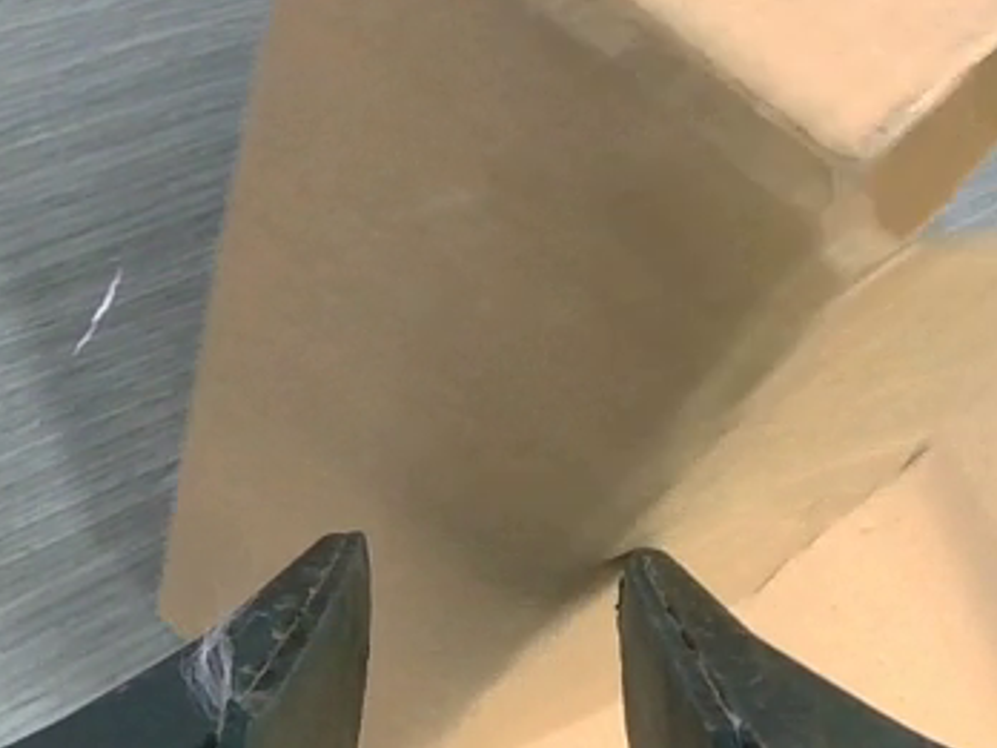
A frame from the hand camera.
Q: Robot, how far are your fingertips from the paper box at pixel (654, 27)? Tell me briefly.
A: The distance from the fingertips to the paper box at pixel (654, 27) is 7 cm.
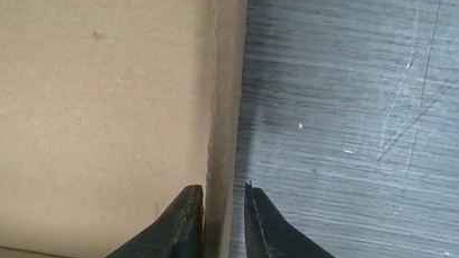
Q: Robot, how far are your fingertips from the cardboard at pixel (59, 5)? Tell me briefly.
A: The distance from the fingertips to the cardboard at pixel (59, 5) is 9 cm.
